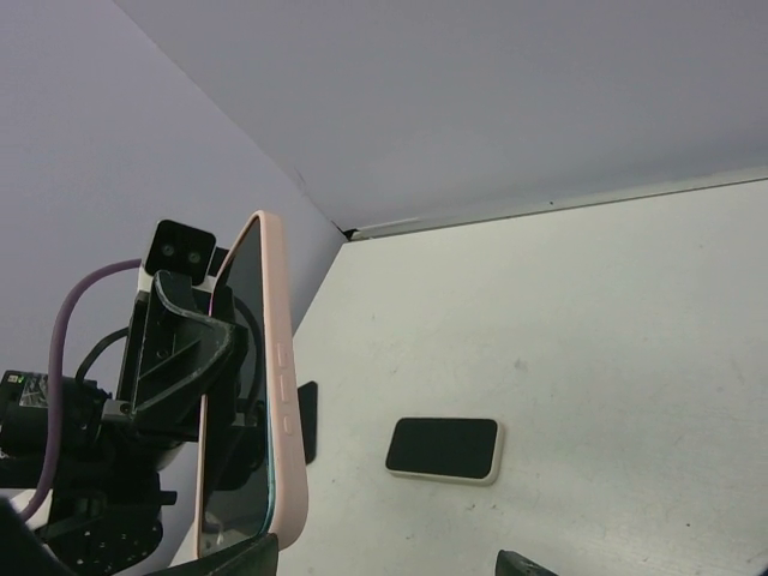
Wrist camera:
* **width of the phone @ (457, 450) (meters):** 0.06
